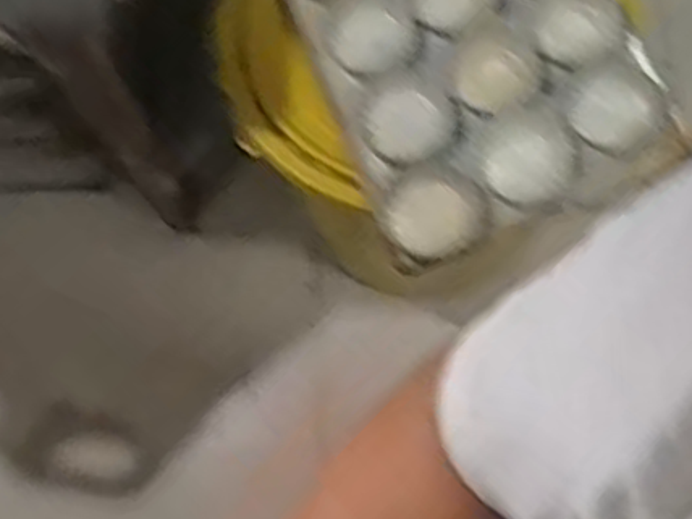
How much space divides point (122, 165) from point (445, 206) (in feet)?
1.724

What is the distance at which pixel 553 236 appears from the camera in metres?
0.960

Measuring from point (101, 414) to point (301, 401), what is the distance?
0.967 feet

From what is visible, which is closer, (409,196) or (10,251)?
(409,196)

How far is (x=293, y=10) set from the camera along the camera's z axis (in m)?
1.055

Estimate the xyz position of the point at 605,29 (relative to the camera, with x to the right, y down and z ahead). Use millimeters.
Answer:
(270, -239, 1004)

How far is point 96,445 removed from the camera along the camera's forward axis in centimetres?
149.5

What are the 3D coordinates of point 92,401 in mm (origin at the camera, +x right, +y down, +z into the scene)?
(-361, 201, 1504)

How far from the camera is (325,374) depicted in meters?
1.445

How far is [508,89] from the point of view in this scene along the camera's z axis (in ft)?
3.311

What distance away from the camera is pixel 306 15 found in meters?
1.052

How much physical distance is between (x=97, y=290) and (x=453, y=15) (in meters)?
0.742

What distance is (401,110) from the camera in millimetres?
1009

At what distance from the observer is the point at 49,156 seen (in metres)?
1.329

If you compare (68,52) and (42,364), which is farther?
(42,364)

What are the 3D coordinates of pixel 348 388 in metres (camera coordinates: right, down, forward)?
(0.006, 0.177, 1.410)

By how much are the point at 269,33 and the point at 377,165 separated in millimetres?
193

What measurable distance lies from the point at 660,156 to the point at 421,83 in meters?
0.252

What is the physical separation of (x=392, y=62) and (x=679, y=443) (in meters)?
0.825

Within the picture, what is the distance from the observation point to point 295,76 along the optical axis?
1.044 m
